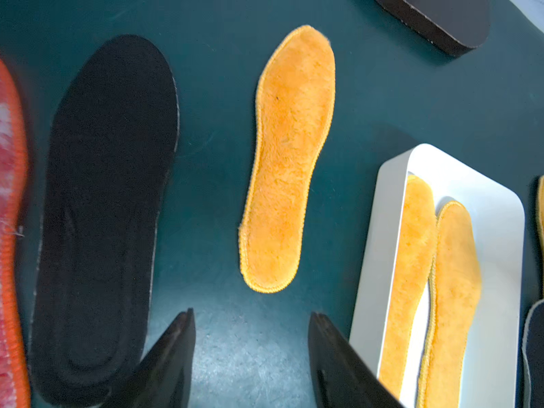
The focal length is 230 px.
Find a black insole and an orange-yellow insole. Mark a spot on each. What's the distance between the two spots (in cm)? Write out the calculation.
Black insole: pixel (115, 131), depth: about 16.3 cm
Orange-yellow insole: pixel (296, 88), depth: about 21.0 cm
Gap in the image plane: about 14.6 cm
Depth gap = 21.0 - 16.3 = 4.7 cm
Distance = sqrt(gap in the image plane^2 + depth gap^2) = sqrt(14.6^2 + 4.7^2) = 15.3 cm
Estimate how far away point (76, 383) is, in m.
0.143
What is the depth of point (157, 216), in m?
0.168
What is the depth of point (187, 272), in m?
0.175
